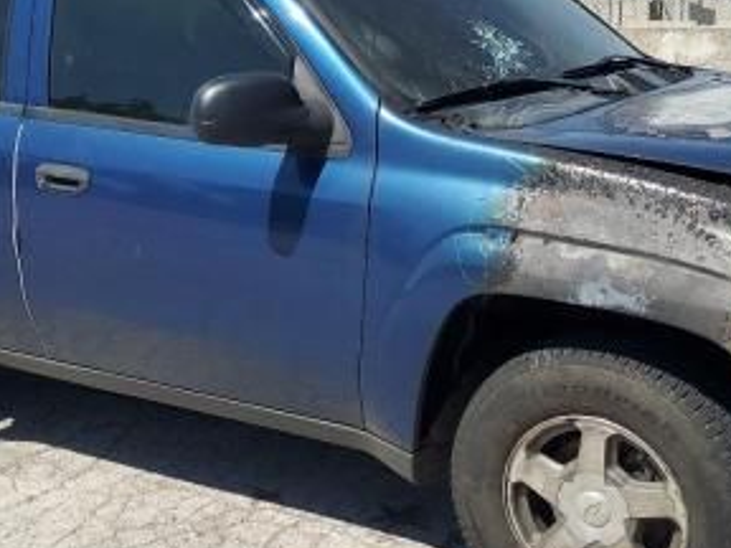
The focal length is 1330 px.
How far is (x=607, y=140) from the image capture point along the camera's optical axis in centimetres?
322

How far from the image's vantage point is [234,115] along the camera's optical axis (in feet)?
10.8

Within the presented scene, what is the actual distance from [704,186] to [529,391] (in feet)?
2.10

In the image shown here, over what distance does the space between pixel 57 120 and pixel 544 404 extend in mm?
1776

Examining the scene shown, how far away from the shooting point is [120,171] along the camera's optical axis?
384cm

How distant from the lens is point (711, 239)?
9.49 feet

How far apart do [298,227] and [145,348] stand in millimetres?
730

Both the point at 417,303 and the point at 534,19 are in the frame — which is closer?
the point at 417,303

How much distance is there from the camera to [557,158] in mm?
3150

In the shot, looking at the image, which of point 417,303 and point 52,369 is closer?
point 417,303

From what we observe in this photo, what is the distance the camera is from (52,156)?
13.1 ft

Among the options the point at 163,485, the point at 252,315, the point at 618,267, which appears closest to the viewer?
the point at 618,267

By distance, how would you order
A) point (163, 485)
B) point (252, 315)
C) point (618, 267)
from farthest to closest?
1. point (163, 485)
2. point (252, 315)
3. point (618, 267)

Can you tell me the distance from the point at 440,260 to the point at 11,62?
1697 millimetres

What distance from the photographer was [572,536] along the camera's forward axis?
3268 millimetres

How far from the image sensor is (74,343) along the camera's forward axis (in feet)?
13.6

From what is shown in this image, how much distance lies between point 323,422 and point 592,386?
867 mm

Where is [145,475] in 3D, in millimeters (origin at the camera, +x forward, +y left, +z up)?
(4559, 755, -694)

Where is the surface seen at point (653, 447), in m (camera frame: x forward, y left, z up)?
(3.06, -0.66, -0.40)

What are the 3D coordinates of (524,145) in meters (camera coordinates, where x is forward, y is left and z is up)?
(3.23, -0.38, 0.31)

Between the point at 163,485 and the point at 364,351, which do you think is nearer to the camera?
the point at 364,351

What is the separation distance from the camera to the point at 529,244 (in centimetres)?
311

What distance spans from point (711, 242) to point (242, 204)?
1301 mm
